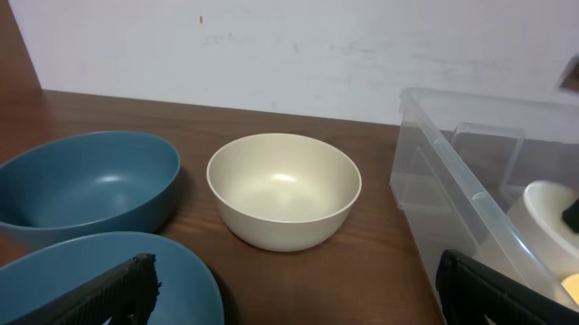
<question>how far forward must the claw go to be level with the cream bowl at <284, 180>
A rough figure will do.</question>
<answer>~27 centimetres</answer>
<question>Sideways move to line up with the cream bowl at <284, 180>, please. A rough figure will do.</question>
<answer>Left: 1 centimetre</answer>
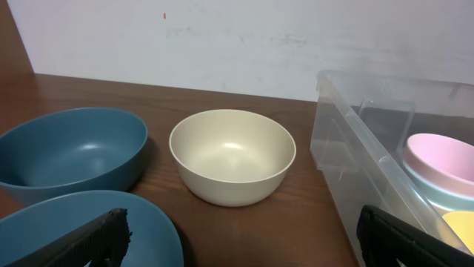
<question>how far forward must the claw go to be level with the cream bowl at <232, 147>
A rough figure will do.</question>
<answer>~28 centimetres</answer>
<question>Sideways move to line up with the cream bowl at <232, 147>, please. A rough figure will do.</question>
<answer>Left: 1 centimetre</answer>
